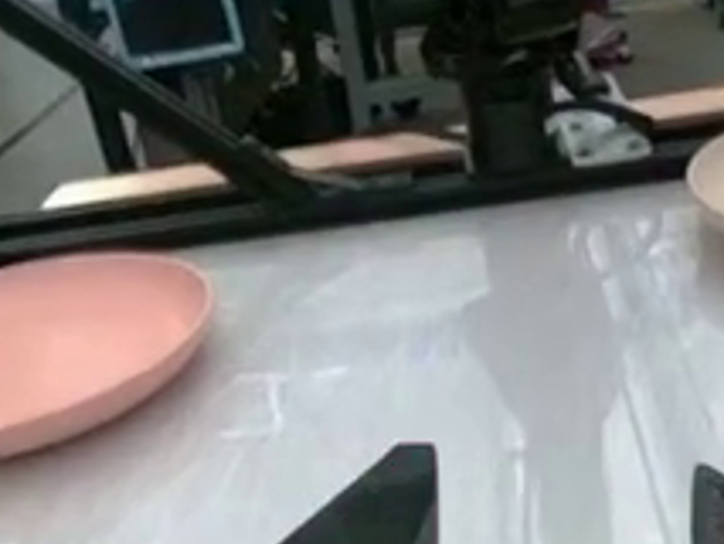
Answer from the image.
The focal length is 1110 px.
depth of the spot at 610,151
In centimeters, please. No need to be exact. 67 cm
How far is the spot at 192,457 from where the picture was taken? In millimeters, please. 473 mm
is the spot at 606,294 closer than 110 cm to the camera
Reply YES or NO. YES
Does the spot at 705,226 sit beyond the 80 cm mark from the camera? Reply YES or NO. NO
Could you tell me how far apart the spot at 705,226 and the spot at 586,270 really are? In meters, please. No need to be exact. 0.08 m
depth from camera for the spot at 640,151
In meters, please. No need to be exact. 0.67 m
